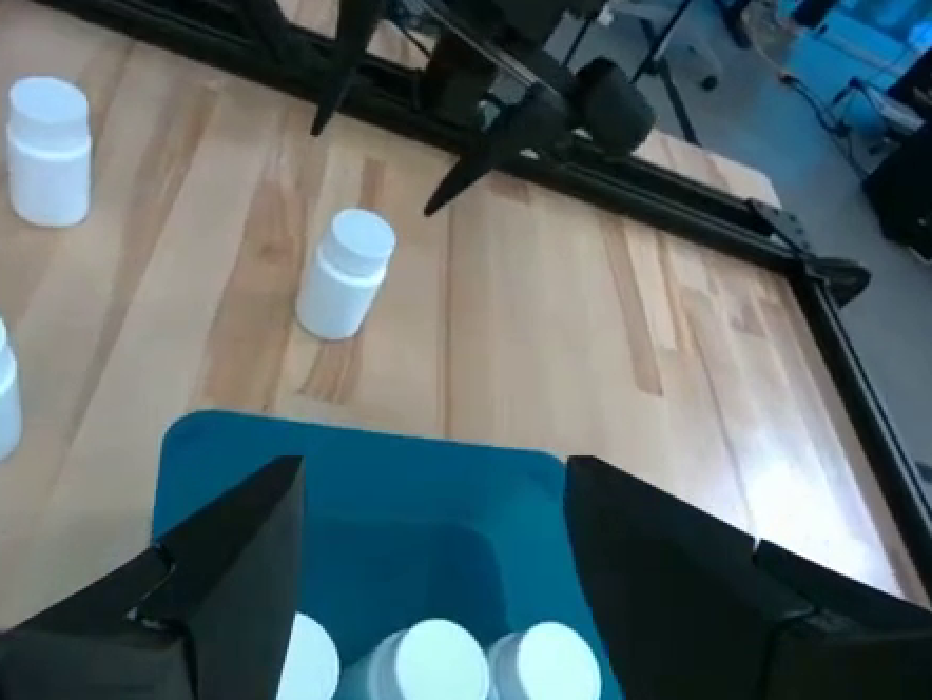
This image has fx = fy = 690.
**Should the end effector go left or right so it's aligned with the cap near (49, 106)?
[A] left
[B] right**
[A]

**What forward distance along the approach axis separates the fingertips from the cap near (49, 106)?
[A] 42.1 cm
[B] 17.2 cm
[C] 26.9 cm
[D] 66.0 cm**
[C]

